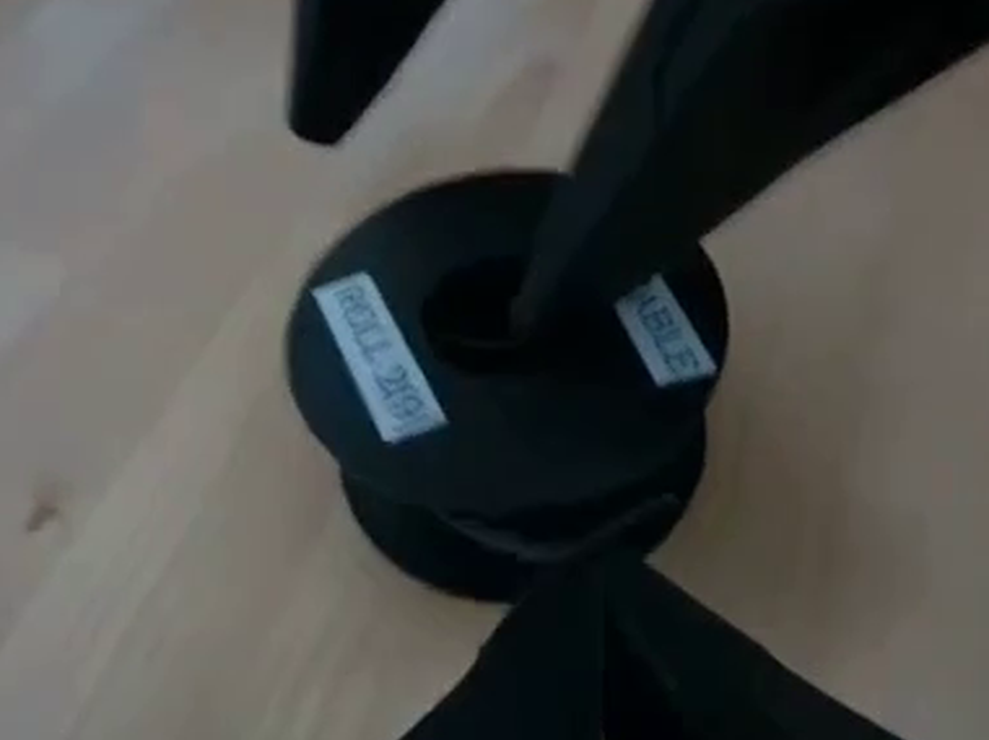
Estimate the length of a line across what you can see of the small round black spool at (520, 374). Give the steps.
Real span ≈ 6.3 cm
Endpoints: (325, 446), (723, 301)
Apparent span = √((723 - 325)² + (446 - 301)²) = 424 px
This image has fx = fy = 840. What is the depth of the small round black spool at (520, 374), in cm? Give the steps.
Distance from the camera = focal length × real span / apparent span = 840 × 6.3 / 424 = 12.5 cm
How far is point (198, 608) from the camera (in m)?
0.147
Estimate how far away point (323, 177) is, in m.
0.208
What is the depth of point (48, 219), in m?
0.208
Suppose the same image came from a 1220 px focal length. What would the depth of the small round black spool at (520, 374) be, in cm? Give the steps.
Distance from the camera = focal length × real span / apparent span = 1220 × 6.3 / 424 = 18.1 cm
